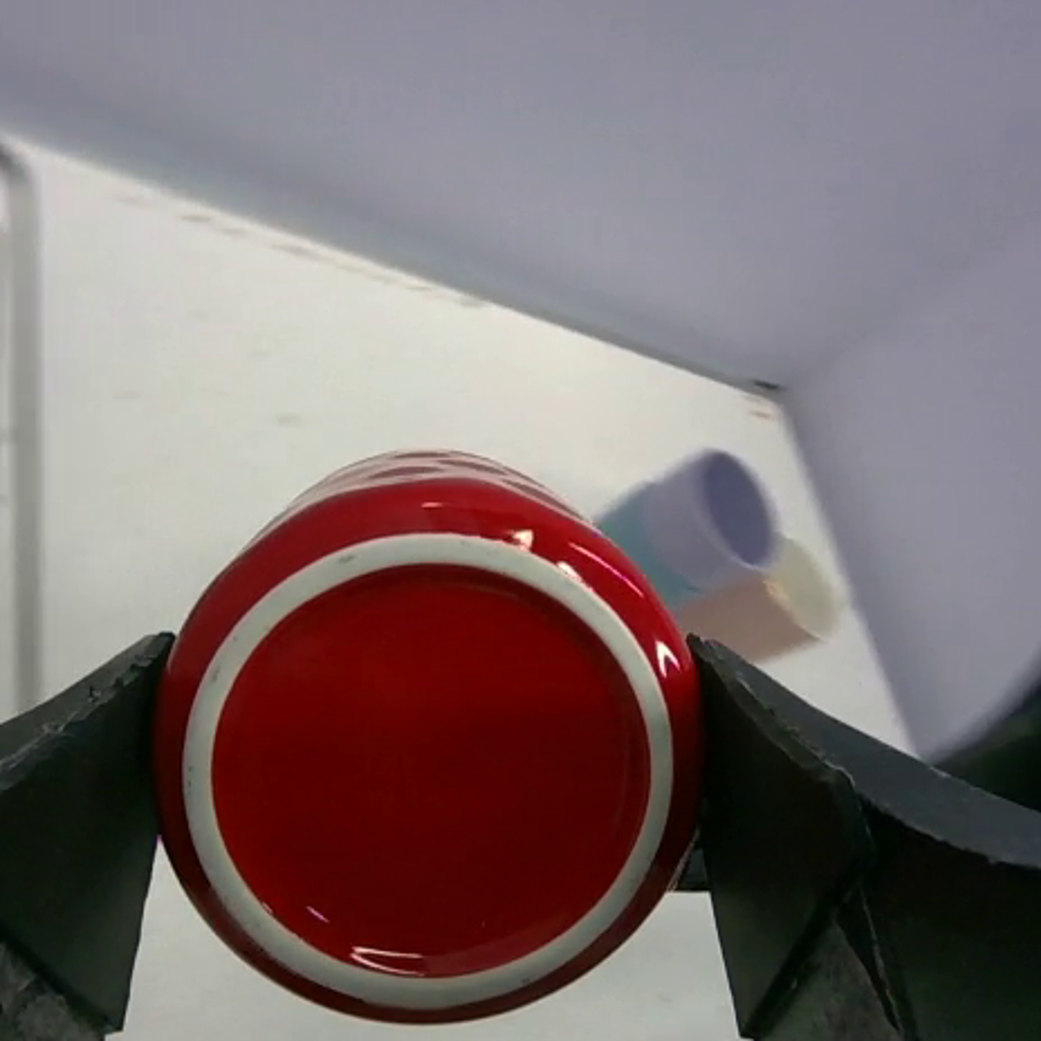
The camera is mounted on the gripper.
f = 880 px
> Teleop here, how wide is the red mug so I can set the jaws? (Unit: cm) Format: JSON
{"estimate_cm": 7}
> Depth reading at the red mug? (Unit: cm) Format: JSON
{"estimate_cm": 12}
